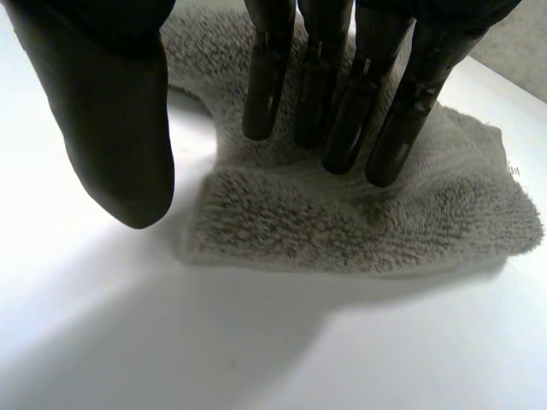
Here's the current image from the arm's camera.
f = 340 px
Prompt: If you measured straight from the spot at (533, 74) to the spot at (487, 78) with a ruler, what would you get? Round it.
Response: 0.09 m

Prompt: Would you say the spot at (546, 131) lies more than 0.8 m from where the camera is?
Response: No

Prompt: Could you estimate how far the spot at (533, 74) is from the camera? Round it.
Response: 0.59 m

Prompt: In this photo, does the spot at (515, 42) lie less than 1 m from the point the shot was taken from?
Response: Yes

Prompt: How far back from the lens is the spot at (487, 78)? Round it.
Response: 0.58 m

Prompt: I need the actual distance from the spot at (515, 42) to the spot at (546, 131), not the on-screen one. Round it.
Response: 0.19 m

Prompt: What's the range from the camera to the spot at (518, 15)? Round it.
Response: 0.57 m

